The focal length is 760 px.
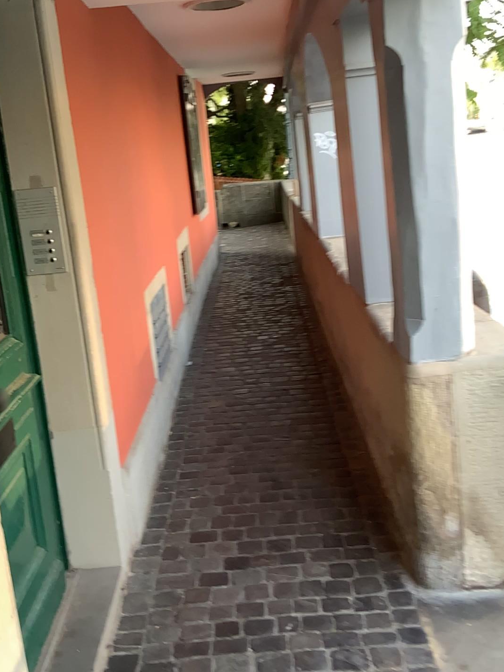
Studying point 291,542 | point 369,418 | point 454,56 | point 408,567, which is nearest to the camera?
point 454,56

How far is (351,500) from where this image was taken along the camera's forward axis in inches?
123

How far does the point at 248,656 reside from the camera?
2.24m

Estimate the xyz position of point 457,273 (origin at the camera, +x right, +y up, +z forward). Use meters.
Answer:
(0.61, 0.19, 2.26)

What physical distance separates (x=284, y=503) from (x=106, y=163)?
1.55m

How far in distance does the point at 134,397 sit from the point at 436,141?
1884 millimetres

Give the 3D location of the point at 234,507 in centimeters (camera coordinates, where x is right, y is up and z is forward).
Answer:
(-7, -69, 310)

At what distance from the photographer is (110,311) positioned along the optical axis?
9.54ft

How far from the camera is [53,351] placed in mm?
2489

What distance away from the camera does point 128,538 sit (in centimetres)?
288

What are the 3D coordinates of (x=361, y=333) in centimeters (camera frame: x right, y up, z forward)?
(48, 1, 331)

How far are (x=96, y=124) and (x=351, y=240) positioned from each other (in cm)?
117

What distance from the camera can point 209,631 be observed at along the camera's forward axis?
92.8 inches

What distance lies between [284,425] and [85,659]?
1876 mm

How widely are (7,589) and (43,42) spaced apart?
1587 mm

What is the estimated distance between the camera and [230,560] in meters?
2.73

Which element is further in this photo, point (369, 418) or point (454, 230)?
point (369, 418)

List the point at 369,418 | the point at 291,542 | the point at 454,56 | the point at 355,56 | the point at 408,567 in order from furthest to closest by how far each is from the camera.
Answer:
the point at 369,418 → the point at 355,56 → the point at 291,542 → the point at 408,567 → the point at 454,56

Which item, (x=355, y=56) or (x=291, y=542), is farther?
(x=355, y=56)

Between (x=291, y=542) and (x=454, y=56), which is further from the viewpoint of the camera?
(x=291, y=542)

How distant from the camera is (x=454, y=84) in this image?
7.03 ft

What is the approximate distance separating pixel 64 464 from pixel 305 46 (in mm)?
3426

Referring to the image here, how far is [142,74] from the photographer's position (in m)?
4.49
